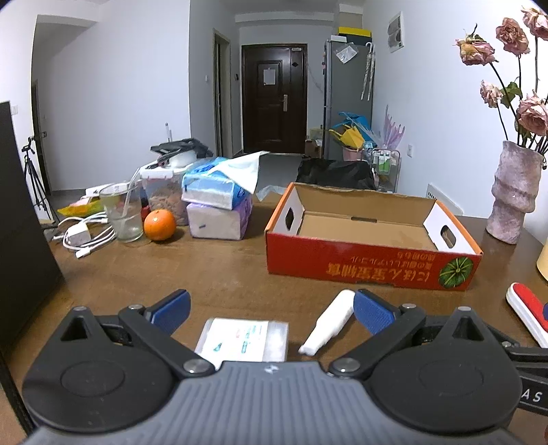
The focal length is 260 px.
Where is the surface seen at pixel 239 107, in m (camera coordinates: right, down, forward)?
(-0.609, -2.186, 4.252)

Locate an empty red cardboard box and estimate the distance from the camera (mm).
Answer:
(370, 263), 329 mm

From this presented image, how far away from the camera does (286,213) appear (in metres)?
0.444

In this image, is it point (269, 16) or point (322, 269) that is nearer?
point (322, 269)

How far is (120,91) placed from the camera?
2277mm

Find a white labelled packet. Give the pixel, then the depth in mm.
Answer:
[243, 338], 222 mm

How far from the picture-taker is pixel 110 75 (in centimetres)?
218.1

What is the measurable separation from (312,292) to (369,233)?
0.220m

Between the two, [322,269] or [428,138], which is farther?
[428,138]

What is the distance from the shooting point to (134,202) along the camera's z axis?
447 millimetres

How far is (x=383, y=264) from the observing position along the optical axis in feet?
1.068

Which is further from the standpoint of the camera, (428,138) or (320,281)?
(428,138)

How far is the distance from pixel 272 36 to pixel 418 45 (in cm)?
337.1

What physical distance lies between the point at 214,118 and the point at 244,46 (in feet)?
6.304

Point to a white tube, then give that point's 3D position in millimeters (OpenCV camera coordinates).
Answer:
(328,321), at (61, 102, 263)

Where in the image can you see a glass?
(123, 212)

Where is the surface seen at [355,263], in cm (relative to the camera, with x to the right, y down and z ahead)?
(11.2, 4.8, 33.5)

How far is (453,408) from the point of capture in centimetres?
3.5

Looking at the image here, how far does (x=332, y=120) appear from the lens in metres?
2.726

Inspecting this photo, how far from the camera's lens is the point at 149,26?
6.286 ft

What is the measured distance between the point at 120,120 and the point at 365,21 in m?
3.365
